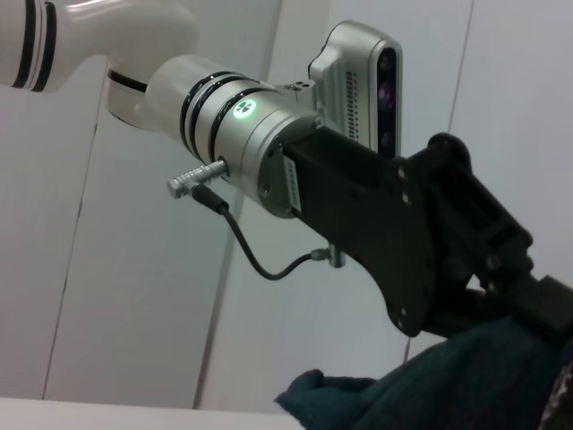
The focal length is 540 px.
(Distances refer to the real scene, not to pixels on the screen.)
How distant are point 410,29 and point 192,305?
0.778m

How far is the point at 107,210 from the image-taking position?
1153 millimetres

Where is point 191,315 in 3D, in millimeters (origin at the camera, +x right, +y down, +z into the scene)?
(-224, 219, 1203)

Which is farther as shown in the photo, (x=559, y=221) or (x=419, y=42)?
(x=419, y=42)

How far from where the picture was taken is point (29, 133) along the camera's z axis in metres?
1.111

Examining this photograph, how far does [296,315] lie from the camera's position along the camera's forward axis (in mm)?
806

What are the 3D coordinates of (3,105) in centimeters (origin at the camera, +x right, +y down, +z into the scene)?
(-57.9, -22.4, 109.6)

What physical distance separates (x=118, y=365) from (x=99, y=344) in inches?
2.41

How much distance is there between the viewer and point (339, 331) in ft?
2.270

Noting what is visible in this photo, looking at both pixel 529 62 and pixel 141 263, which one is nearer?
pixel 529 62

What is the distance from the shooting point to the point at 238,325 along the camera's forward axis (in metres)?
1.030

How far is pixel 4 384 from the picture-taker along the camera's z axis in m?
1.171

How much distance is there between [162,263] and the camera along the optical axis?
118.3cm

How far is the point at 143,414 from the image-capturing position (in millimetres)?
637

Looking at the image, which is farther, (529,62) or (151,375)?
(151,375)

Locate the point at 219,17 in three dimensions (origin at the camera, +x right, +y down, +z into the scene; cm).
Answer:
(-15.6, -43.0, 117.6)

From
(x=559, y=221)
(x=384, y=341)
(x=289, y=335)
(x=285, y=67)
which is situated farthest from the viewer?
(x=285, y=67)

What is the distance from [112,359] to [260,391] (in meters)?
0.460

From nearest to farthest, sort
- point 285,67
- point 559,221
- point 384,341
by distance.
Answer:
point 559,221, point 384,341, point 285,67

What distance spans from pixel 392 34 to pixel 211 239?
2.151 ft

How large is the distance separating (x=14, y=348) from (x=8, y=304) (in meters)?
0.098

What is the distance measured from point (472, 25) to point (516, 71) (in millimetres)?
93

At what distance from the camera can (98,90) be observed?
1.127 meters
